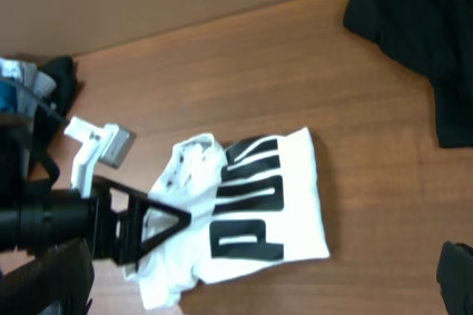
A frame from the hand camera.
Distance from the claw tips to the white garment near (255, 230) is estimated at 33 centimetres.
